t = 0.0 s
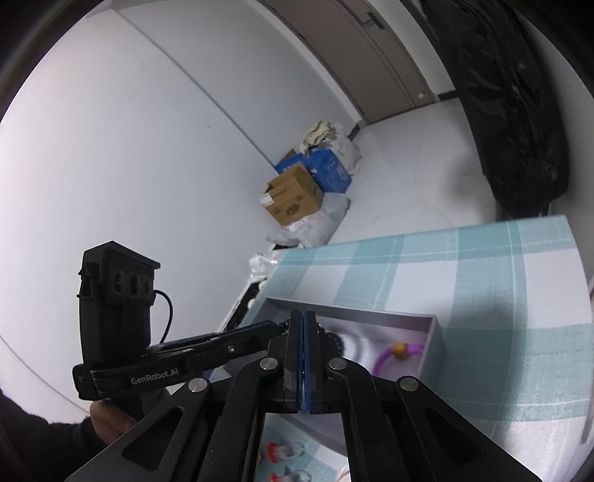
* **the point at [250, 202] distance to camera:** 124 centimetres
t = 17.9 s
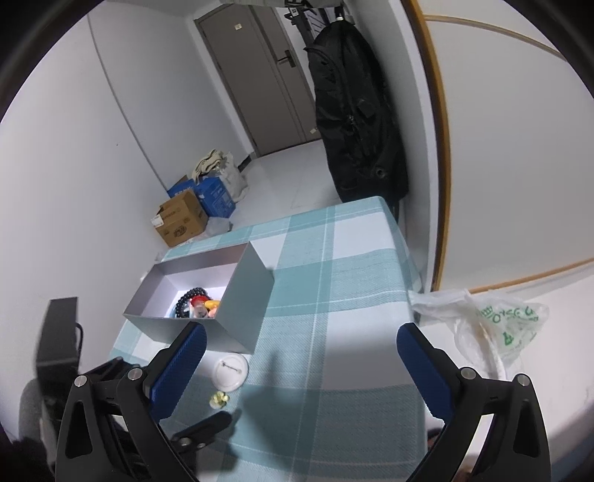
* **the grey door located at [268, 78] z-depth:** 181 centimetres
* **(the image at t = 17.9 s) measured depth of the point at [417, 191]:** 38 centimetres
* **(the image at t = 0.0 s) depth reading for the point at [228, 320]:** 111 centimetres
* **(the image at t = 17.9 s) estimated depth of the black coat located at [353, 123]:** 35 centimetres
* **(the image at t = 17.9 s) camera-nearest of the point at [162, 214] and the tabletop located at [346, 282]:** the tabletop located at [346, 282]
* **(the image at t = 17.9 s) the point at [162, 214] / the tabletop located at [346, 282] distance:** 119 centimetres
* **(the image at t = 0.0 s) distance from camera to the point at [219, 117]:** 109 centimetres
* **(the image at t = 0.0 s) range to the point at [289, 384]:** 7 centimetres
